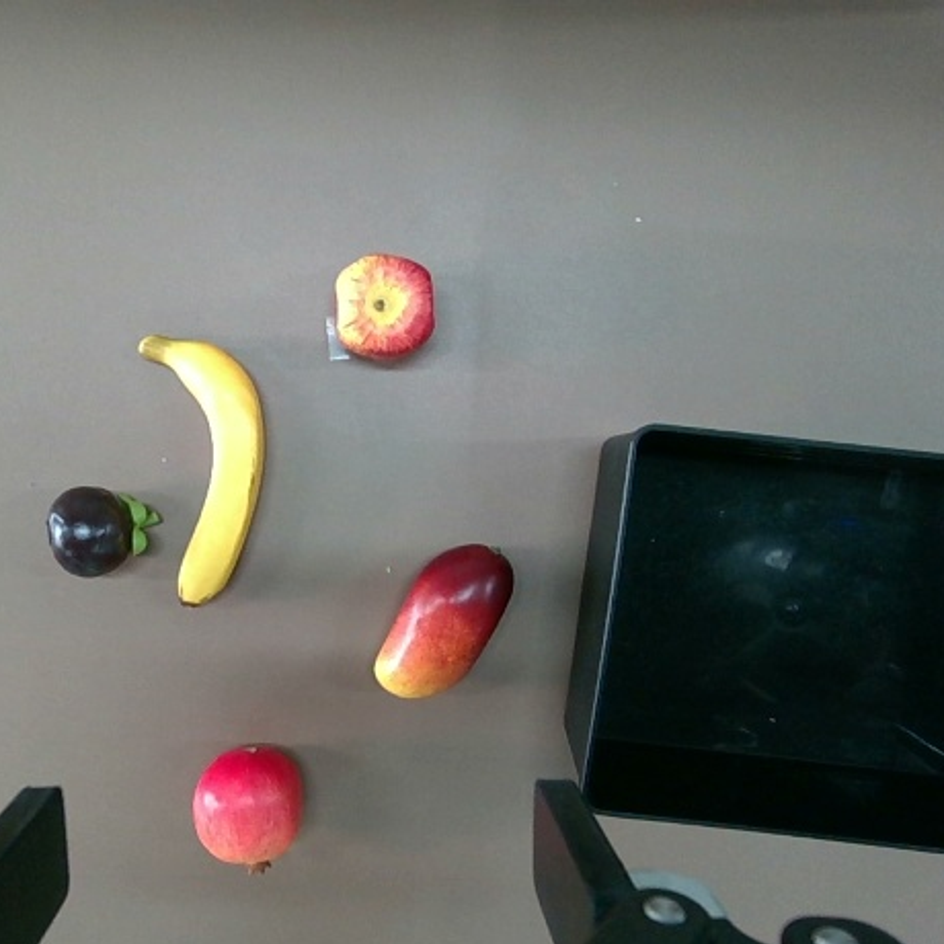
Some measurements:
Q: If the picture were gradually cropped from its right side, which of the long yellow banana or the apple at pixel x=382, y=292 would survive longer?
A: the long yellow banana
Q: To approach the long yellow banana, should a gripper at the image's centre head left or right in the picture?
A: left
